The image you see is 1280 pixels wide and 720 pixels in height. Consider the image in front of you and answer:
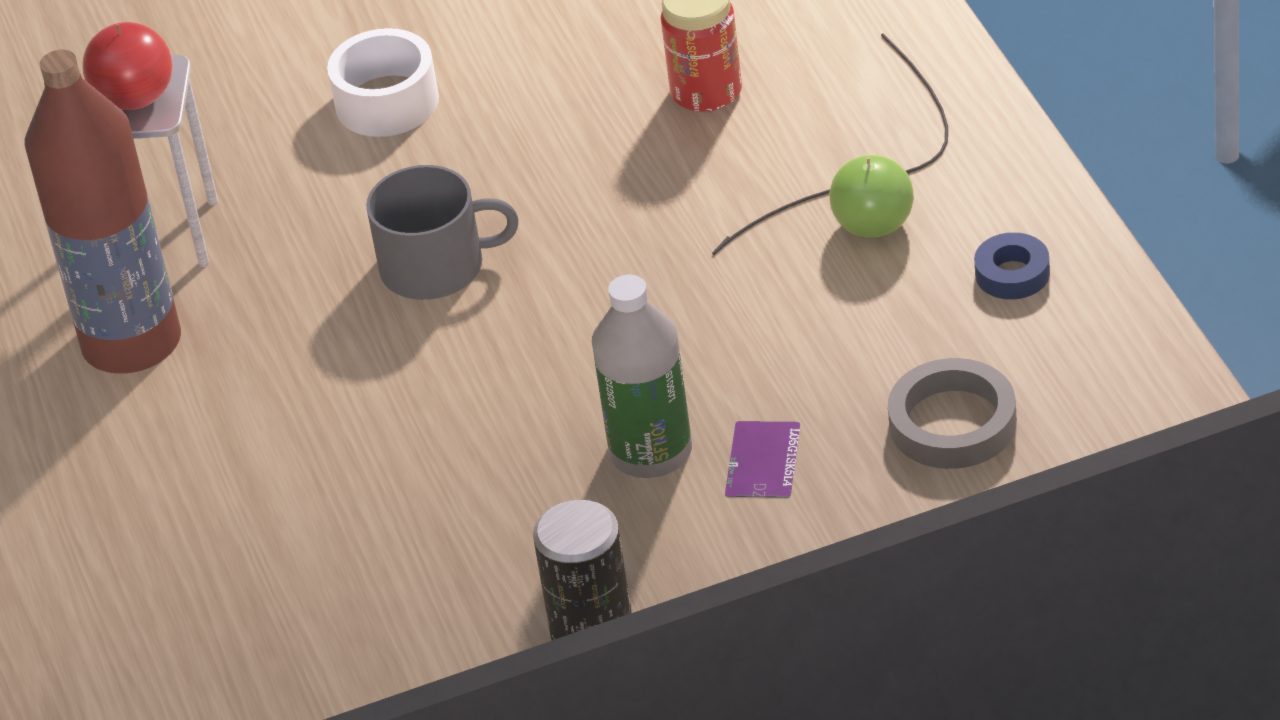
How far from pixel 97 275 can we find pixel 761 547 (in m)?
0.61

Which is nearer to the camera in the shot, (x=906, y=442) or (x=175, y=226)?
(x=906, y=442)

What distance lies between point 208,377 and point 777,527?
53.1cm

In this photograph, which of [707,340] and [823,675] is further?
[707,340]

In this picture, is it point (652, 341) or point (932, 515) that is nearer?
point (932, 515)

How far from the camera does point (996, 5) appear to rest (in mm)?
4967

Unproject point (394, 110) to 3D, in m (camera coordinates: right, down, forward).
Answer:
(-0.220, -0.224, 3.642)

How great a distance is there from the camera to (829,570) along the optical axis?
2845 mm

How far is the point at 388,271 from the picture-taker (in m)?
3.49

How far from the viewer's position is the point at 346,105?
11.979 feet

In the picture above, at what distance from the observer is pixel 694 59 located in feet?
11.78

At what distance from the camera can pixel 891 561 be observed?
286.2 centimetres

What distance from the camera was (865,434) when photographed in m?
3.33

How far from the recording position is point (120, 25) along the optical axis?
3.44 m

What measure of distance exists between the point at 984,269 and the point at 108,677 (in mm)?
811

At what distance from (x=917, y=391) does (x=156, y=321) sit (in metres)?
0.65

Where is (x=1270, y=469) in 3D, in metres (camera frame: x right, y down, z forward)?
(0.458, 0.079, 2.944)
